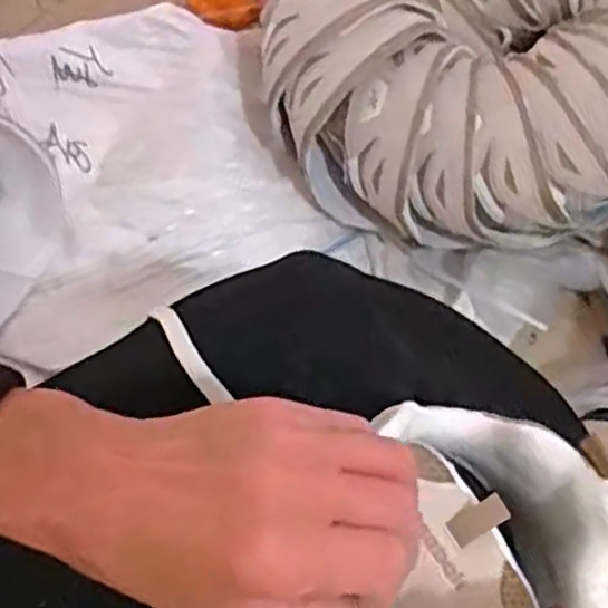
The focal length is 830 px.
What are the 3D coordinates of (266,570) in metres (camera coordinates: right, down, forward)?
(-0.011, 0.078, 0.238)

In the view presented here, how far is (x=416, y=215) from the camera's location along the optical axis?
2.359ft

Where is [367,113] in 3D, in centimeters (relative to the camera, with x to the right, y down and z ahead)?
(5.2, -15.6, 69.1)

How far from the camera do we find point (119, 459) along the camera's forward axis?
0.25 meters

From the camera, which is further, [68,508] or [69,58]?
[69,58]

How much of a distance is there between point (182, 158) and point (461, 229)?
0.26 metres

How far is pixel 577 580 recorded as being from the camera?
0.32m

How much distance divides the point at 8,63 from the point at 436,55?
1.254ft

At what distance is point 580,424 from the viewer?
68.2 cm

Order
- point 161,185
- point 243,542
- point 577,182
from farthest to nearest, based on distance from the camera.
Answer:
point 161,185, point 577,182, point 243,542

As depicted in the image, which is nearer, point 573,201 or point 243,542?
point 243,542

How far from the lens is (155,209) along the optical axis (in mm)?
727

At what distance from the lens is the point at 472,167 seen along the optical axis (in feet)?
2.22

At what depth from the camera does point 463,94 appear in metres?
0.71

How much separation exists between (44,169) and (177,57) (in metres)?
0.18

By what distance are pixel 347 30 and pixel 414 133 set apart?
9.7cm

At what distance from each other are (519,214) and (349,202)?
0.15m

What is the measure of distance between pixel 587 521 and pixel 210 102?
55.3 centimetres

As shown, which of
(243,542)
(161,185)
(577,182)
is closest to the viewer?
(243,542)

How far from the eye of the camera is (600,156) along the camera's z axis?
2.235ft

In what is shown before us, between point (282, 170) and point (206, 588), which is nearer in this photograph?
point (206, 588)

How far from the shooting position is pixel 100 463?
25.3 cm

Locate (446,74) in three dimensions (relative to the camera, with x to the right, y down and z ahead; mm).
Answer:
(119, -190, 702)
